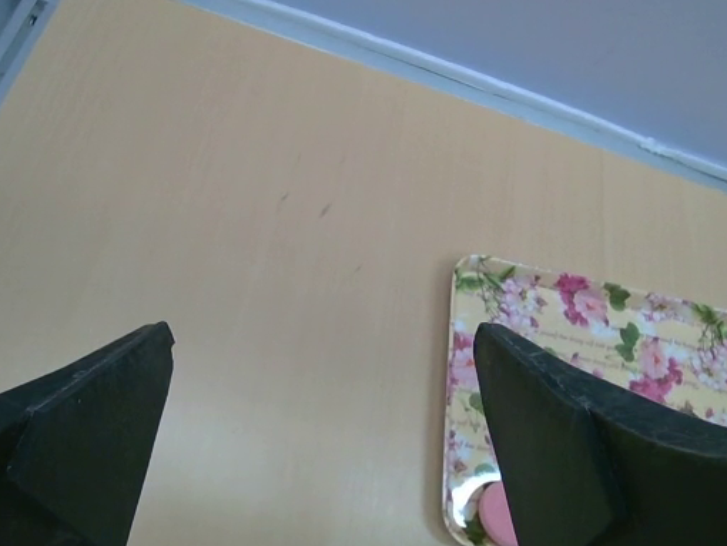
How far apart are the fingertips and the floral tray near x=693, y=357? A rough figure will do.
450 mm
